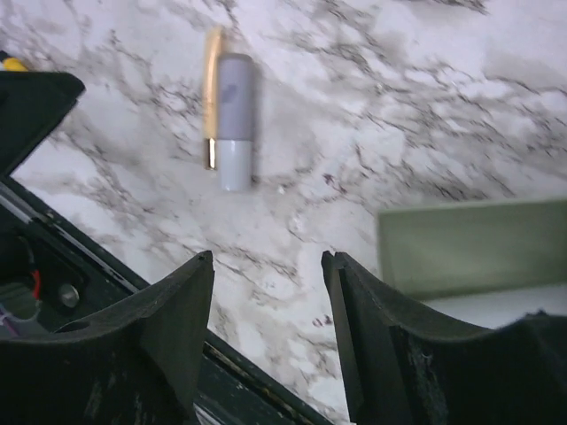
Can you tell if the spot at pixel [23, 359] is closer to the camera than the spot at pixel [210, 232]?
yes
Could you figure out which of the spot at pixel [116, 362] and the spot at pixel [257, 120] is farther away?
spot at pixel [257, 120]
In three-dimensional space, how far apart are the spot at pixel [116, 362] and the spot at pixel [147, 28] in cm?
36.2
